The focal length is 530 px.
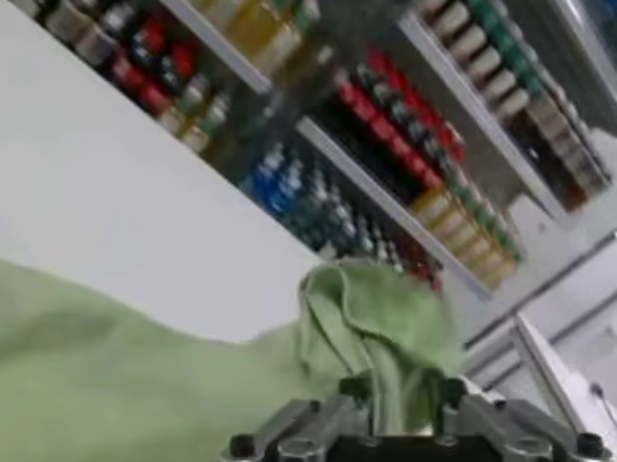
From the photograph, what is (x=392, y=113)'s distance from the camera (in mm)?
1407

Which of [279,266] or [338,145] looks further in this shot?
[338,145]

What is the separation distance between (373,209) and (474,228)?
0.357 metres

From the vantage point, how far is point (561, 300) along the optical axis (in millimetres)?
2391

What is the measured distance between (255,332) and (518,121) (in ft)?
4.320

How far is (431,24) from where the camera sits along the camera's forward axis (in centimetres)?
134.1

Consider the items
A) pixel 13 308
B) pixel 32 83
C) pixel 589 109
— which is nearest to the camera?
pixel 13 308

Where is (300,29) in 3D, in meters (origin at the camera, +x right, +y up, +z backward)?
(-0.014, 0.477, -1.287)

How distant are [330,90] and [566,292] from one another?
1.755 m

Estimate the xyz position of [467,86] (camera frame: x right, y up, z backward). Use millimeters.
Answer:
(426, 382, -1379)

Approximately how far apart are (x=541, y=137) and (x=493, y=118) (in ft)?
0.649

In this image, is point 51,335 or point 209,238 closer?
point 51,335

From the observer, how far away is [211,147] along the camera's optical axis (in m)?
1.393

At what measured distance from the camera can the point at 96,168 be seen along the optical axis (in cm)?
40.0

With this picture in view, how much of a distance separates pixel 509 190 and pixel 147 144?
66.75 inches

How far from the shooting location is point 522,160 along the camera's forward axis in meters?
1.476

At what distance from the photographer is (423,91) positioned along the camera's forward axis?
1.669 meters

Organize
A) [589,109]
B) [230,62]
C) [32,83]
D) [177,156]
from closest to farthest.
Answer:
1. [32,83]
2. [177,156]
3. [230,62]
4. [589,109]

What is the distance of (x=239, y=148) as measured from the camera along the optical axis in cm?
129.2

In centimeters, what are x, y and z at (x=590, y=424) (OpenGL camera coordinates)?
(70.9, -48.6, -122.2)

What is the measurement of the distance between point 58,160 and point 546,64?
1732 mm

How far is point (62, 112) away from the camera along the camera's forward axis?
0.419 meters

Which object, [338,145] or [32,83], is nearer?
[32,83]
